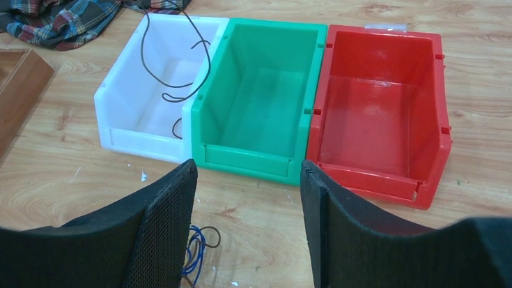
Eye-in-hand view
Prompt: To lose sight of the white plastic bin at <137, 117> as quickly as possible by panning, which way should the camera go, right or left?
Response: right

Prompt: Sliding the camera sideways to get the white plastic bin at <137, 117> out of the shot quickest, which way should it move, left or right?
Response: right

